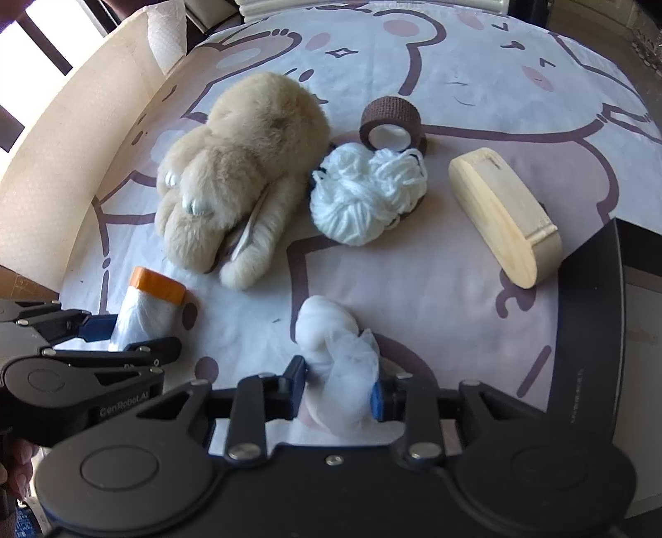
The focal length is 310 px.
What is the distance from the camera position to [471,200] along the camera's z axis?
178 mm

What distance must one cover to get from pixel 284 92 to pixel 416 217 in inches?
4.67

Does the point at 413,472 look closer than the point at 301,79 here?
Yes

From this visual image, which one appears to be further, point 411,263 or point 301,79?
point 301,79

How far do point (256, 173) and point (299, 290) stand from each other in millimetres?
79

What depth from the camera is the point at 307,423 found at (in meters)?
0.172

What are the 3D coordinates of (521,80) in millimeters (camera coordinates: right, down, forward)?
(193, -216, 225)

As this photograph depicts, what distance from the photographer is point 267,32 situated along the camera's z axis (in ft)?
1.068

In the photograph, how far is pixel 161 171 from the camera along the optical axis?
0.197 metres

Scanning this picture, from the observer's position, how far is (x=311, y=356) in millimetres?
133

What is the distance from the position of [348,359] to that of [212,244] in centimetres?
12.6

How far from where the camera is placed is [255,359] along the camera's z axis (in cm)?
19.1

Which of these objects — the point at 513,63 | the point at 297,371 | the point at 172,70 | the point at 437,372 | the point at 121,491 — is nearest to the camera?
the point at 121,491

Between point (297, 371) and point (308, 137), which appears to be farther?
point (308, 137)

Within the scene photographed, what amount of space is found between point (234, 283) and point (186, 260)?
0.040 m

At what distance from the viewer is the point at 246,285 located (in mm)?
186

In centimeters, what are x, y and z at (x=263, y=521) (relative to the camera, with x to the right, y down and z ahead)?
(-1.2, 3.8, 3.8)

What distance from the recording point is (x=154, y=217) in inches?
9.91

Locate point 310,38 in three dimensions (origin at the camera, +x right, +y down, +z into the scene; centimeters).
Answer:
(-3.5, -32.0, 29.9)

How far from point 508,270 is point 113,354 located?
0.765 ft

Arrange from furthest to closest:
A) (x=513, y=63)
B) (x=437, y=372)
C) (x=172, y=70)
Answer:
1. (x=172, y=70)
2. (x=513, y=63)
3. (x=437, y=372)

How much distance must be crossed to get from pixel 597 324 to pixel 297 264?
185 millimetres

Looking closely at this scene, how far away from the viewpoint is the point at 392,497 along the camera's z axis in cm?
4.4
